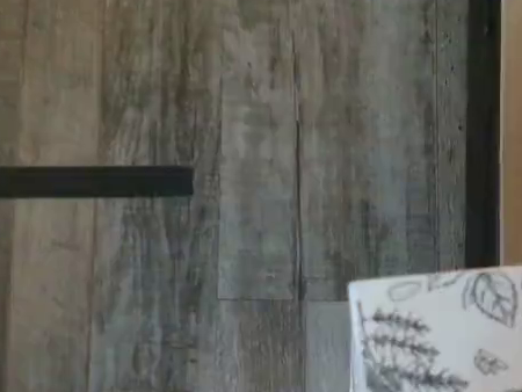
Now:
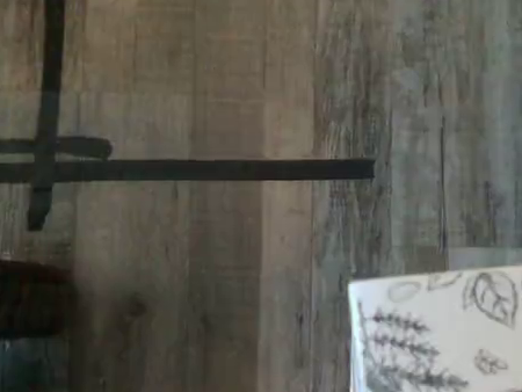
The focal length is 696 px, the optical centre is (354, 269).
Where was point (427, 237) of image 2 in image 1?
[274, 285]
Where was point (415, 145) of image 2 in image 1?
[258, 147]
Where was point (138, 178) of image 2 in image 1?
out of view
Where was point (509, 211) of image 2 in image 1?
[399, 246]
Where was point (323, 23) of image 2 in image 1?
out of view
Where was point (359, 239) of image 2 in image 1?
[167, 289]
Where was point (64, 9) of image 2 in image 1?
out of view
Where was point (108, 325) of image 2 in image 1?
out of view
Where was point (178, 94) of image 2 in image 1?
out of view
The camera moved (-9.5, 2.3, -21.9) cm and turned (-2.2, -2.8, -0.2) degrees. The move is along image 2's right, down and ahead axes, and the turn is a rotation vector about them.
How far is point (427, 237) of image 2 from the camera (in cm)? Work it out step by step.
Match in image 1: (274, 285)
Lens distortion: small
Corrected for the turn = (274, 285) rotated by (2.2, 2.8, 0.2) degrees = (308, 258)
Parallax in x = 308 − 427 = -119 px
Pixels from centre = 308 − 354 = -46 px
Depth = (focal length × move right − pixels from centre × move ahead) ÷ parallax = (696 × (-9.5) − (-46) × (-21.9)) ÷ (-119) = (-6612 − 1007.4) ÷ (-119) = -7619.4 ÷ (-119) = 64.0 cm
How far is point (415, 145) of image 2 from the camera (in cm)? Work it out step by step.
Match in image 1: (258, 147)
Lens distortion: small
Corrected for the turn = (258, 147) rotated by (2.2, 2.8, 0.2) degrees = (292, 120)
Parallax in x = 292 − 415 = -123 px
Pixels from centre = 292 − 354 = -62 px
Depth = (focal length × move right − pixels from centre × move ahead) ÷ parallax = (696 × (-9.5) − (-62) × (-21.9)) ÷ (-123) = (-6612 − 1357.8) ÷ (-123) = -7969.8 ÷ (-123) = 64.8 cm
